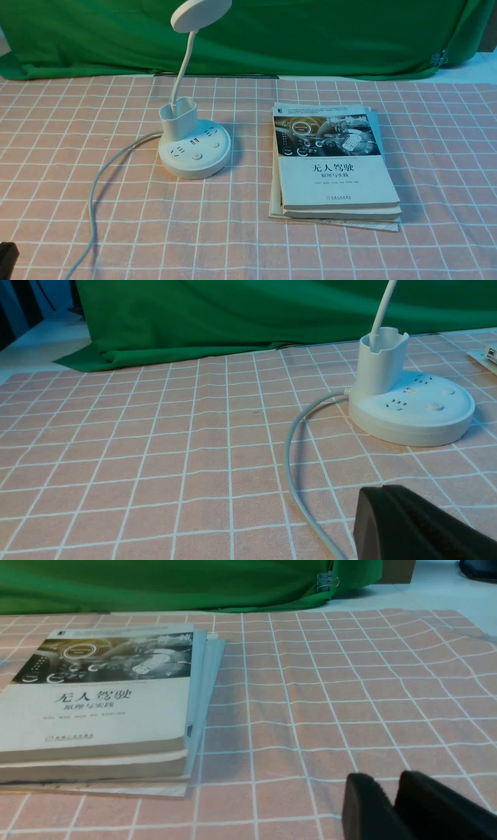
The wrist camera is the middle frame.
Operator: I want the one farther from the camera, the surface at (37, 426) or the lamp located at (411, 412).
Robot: The surface at (37, 426)
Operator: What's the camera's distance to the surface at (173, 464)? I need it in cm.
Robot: Roughly 37.6 cm
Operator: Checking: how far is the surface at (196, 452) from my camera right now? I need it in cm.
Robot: Roughly 39.1 cm
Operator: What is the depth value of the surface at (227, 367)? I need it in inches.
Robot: Roughly 22.8 in
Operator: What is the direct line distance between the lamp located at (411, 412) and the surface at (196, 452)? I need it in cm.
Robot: Roughly 23.5 cm
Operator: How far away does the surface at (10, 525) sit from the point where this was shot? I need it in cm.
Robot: Roughly 32.1 cm
